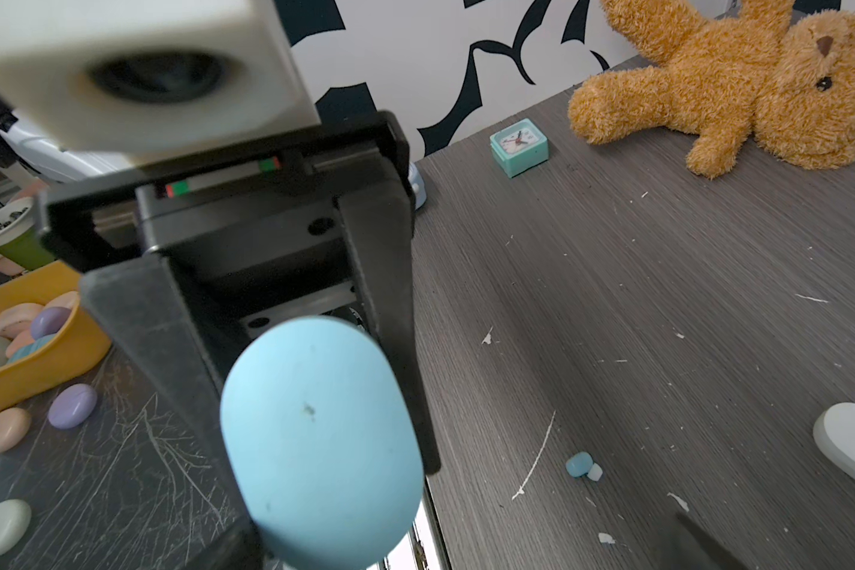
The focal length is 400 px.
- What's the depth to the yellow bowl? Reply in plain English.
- That's 485 mm.
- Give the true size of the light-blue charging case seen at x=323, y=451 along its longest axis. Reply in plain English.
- Probably 58 mm.
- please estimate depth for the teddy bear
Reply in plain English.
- Close to 393 mm.
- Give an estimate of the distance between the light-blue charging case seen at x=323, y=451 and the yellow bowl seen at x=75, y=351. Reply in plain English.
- The distance is about 590 mm.
